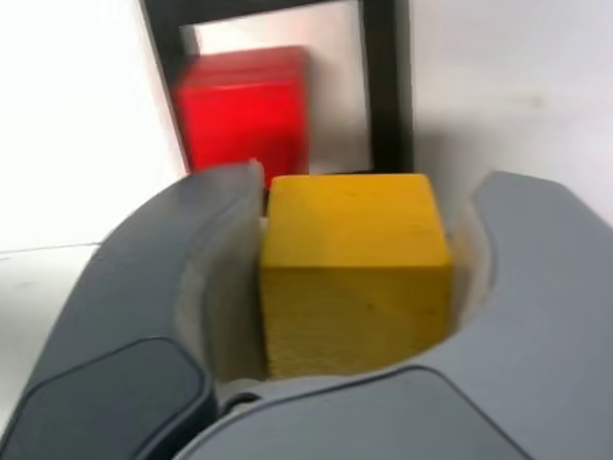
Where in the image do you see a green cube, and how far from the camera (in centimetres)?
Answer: I don't see any green cube in this image.
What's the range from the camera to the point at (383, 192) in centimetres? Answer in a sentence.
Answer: Relative to the camera, the point at (383, 192) sits at a depth of 13.2 cm.
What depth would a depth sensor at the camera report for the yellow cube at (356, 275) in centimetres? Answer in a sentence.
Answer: The z-distance from the camera to the yellow cube at (356, 275) is 11.2 cm.
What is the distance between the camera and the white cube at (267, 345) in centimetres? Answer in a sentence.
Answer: I can't see the white cube here.
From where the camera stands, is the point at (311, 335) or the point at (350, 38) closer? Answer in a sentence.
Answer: Of the point at (311, 335) and the point at (350, 38), the shallower in depth is the point at (311, 335).
